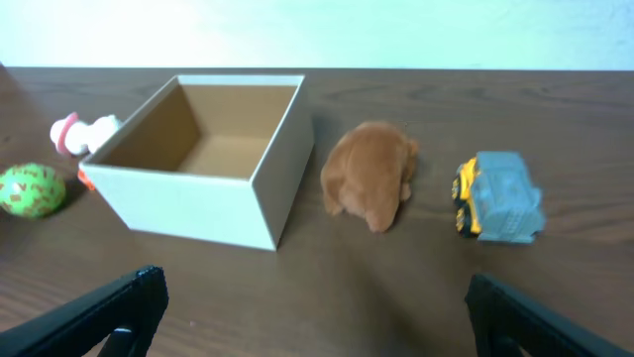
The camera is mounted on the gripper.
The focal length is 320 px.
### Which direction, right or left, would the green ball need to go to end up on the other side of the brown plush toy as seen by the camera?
right

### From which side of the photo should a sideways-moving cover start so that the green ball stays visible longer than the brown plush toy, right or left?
right

